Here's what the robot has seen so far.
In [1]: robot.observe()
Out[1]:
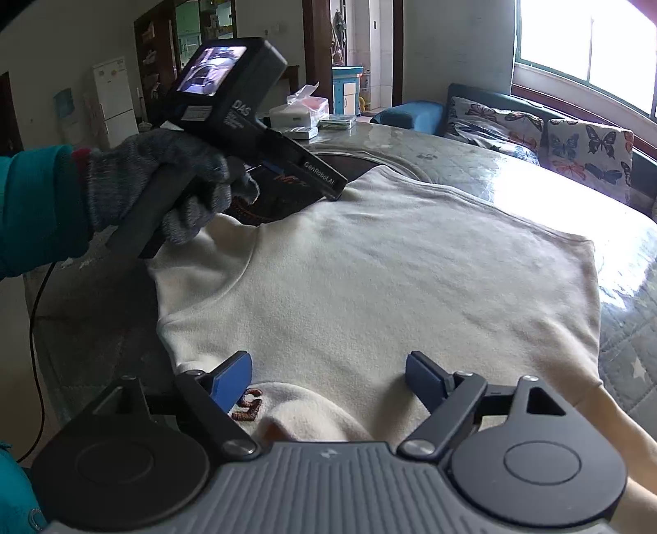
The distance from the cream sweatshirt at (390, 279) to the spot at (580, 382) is 15 centimeters.
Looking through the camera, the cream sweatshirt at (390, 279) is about 22 centimeters away.
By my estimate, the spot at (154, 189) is 19 centimeters from the camera.
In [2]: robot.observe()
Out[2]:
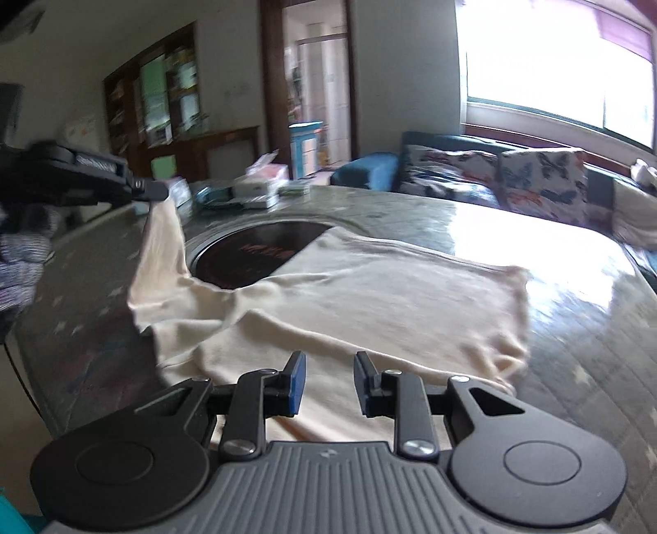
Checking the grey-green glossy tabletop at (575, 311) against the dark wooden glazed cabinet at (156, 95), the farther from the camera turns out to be the dark wooden glazed cabinet.
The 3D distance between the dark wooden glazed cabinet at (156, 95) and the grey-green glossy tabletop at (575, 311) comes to 470 centimeters.
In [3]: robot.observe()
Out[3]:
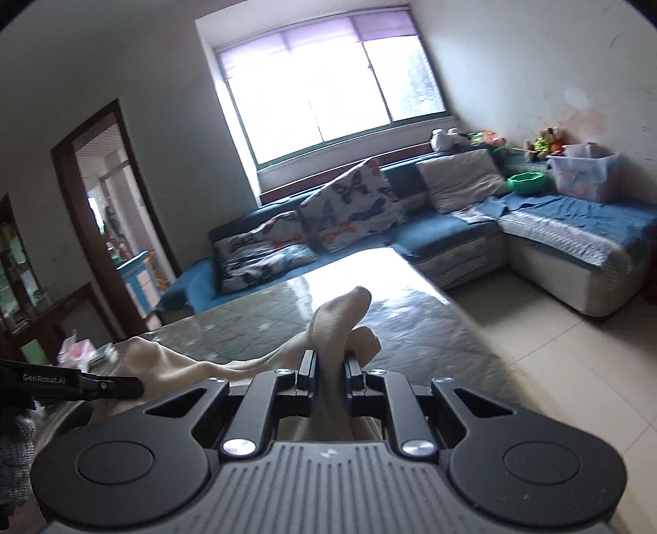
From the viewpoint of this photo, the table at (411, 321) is 37 centimeters away.
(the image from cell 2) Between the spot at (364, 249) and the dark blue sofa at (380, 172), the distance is 133 centimeters.
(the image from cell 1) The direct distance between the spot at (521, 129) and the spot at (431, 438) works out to 198 centimeters.
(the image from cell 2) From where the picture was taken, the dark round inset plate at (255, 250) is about 44 centimeters away.
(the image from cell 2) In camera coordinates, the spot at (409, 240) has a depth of 43 centimeters.
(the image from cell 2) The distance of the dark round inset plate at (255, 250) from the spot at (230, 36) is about 286 centimeters.
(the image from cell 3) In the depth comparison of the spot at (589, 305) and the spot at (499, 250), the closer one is the spot at (589, 305).
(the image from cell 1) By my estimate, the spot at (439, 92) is 172 centimeters from the camera.
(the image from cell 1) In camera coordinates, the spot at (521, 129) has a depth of 137 centimeters.
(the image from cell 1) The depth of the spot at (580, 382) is 13 centimeters.
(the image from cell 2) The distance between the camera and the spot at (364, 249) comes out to 41 centimeters.
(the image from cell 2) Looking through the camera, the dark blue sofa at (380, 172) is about 159 centimeters away.
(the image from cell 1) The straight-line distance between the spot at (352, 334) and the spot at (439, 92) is 220 centimeters.
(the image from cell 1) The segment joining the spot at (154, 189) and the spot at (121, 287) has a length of 10 centimeters.
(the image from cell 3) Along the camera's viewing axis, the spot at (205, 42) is 183 centimeters out.
